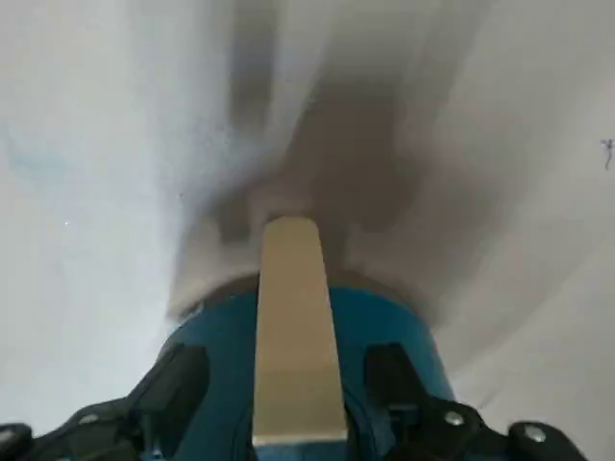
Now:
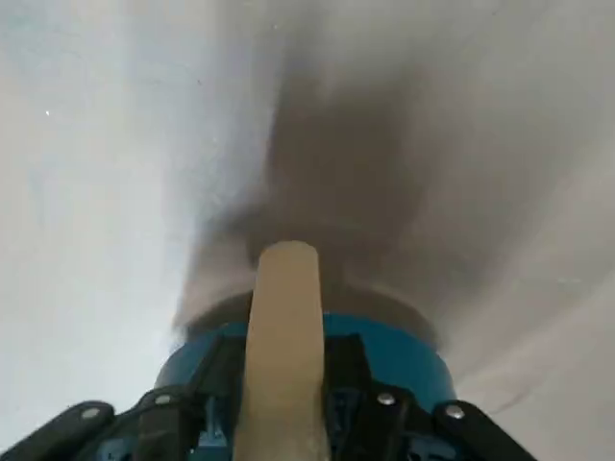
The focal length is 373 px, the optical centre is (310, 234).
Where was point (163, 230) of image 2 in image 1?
[164, 295]
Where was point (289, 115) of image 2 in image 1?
[254, 213]
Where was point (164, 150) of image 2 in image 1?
[159, 242]
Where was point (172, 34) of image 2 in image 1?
[157, 167]
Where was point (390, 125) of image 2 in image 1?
[335, 214]
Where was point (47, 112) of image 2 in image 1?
[66, 223]
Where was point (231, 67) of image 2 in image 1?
[204, 185]
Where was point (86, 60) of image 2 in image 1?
[93, 188]
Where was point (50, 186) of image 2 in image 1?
[71, 272]
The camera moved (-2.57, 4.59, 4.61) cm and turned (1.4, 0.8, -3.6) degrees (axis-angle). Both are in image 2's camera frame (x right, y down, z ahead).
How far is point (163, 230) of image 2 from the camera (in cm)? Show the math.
Same point in image 1: (164, 295)
Lens distortion: small
Corrected for the turn = (164, 295) rotated by (-1.4, -0.8, 3.6) degrees = (153, 295)
Disparity in y = 295 - 230 = 65 px
Pixels from centre = 295 - 234 = 61 px
Depth = (focal length * move down - pixels from centre * move ahead) / disparity = (373 * 4.59 - 61 * 4.61) / 65 = (1712.07 - 281.21) / 65 = 1430.86 / 65 = 22.0 cm
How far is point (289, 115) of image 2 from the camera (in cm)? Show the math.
Same point in image 1: (254, 213)
Lens distortion: small
Corrected for the turn = (254, 213) rotated by (-1.4, -0.8, 3.6) degrees = (250, 218)
Disparity in y = 218 - 115 = 103 px
Pixels from centre = 218 - 234 = -16 px
Depth = (focal length * move down - pixels from centre * move ahead) / disparity = (373 * 4.59 - (-16) * 4.61) / 103 = (1712.07 - (-73.76)) / 103 = 1785.83 / 103 = 17.3 cm
